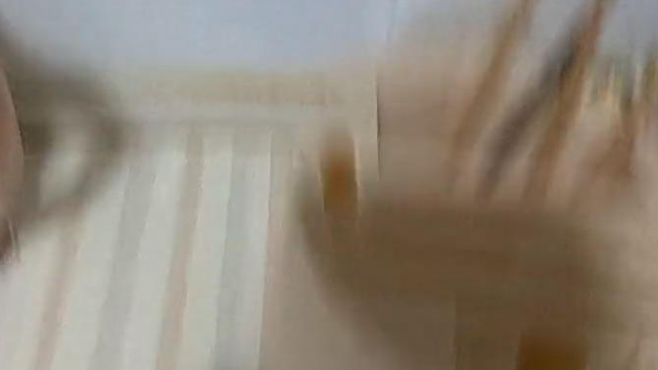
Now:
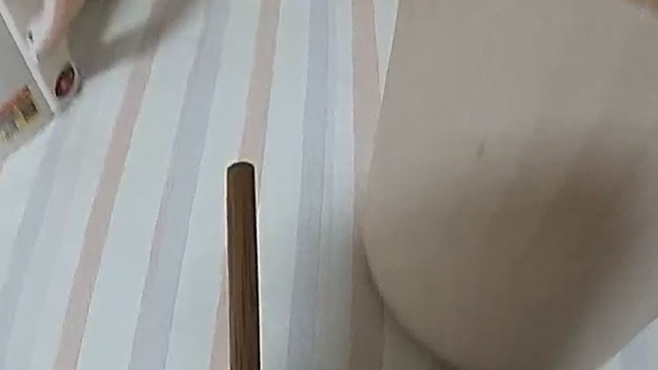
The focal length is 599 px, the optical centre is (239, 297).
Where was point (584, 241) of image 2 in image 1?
out of view
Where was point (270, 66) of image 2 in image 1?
[190, 235]
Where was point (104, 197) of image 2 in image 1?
[38, 368]
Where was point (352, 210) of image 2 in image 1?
out of view
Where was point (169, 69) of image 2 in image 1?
[97, 236]
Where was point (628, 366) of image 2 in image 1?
out of view
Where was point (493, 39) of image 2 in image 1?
out of view
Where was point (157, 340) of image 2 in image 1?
out of view
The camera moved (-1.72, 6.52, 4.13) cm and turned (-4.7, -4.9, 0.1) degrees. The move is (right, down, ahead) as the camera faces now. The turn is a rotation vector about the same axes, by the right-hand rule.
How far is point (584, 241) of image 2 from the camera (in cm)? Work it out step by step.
Match in image 1: out of view, so can't triangulate
Depth: about 14.2 cm
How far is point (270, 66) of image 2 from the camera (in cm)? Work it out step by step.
Match in image 1: (190, 235)
Lens distortion: too large to triangulate
Depth: about 33.0 cm
